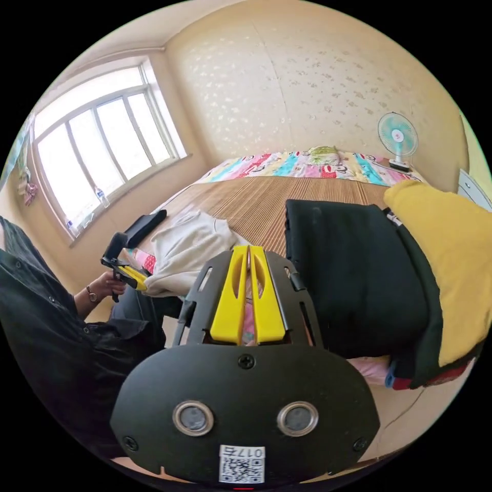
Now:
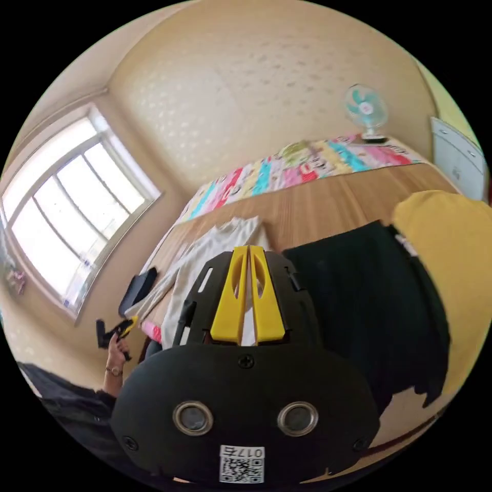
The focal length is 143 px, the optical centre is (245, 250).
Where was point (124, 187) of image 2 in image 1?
[155, 139]
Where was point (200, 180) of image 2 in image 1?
[228, 153]
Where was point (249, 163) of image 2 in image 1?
[278, 151]
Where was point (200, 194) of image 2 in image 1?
[225, 165]
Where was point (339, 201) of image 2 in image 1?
[347, 197]
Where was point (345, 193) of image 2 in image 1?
[354, 193]
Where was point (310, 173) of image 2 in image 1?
[330, 173]
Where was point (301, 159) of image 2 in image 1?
[326, 160]
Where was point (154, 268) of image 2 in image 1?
[164, 210]
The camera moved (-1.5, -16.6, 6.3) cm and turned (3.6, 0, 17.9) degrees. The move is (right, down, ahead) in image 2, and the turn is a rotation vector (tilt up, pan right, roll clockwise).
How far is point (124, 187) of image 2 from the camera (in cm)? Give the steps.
Match in image 1: (155, 139)
Lens distortion: too large to triangulate
Depth by eye ≈ 163.0 cm
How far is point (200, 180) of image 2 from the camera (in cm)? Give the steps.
Match in image 1: (228, 153)
Lens distortion: too large to triangulate
Depth by eye ≈ 200.1 cm
